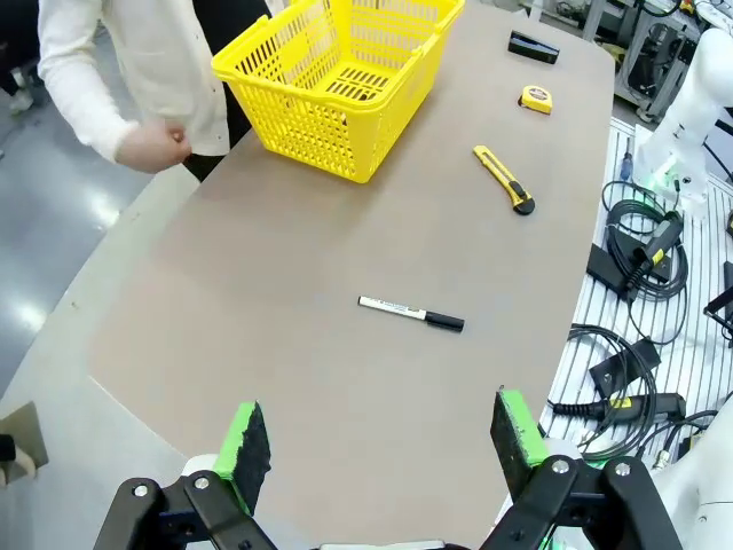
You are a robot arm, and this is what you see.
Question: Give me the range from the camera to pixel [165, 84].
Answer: Roughly 0.59 m

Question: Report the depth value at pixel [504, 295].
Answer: Roughly 0.53 m

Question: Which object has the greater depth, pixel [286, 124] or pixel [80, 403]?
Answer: Pixel [80, 403]

